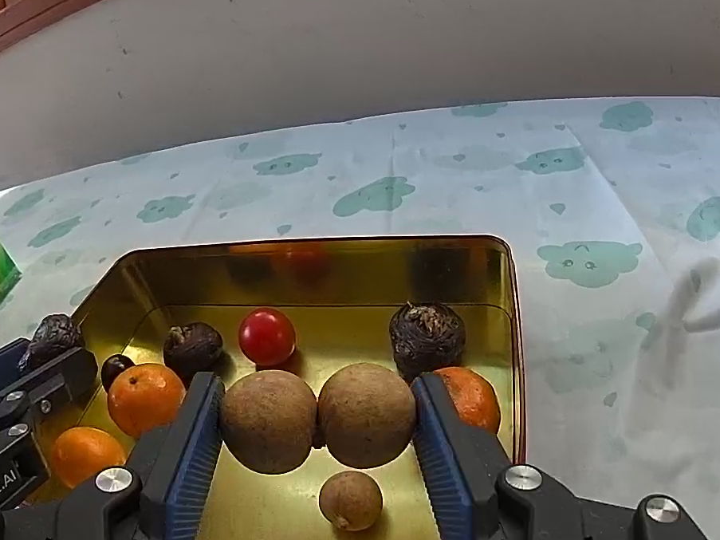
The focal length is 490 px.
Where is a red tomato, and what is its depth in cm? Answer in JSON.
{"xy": [268, 338], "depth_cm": 25.0}
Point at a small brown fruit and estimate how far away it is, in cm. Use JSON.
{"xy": [348, 497], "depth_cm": 16.9}
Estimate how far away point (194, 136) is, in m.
0.702
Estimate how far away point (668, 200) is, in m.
0.290
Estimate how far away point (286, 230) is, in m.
0.374
